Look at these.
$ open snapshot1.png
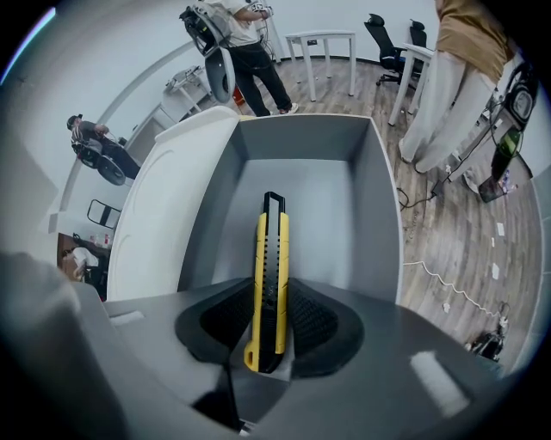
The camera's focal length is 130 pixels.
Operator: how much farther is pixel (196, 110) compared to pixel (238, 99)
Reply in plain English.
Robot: Roughly 1.8 feet.
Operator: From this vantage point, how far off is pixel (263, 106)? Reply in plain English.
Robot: Its depth is about 3.4 feet.
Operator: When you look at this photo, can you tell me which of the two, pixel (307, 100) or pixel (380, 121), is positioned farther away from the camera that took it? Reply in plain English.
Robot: It's pixel (307, 100).
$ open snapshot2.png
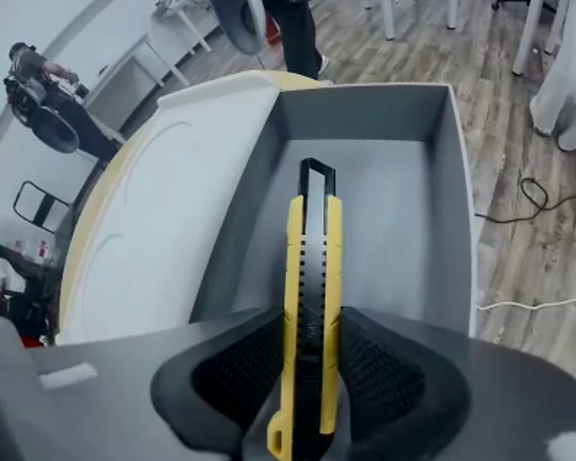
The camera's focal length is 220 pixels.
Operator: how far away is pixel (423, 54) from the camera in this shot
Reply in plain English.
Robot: The depth is 2.9 feet.
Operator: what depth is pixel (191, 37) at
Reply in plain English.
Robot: About 7.1 feet from the camera.
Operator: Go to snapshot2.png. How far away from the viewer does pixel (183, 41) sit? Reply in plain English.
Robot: Somewhere near 7.0 feet.
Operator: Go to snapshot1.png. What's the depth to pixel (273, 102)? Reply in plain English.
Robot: Its depth is about 4.3 feet.
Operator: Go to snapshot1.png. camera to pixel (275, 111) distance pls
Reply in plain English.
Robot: Roughly 4.0 feet from the viewpoint.
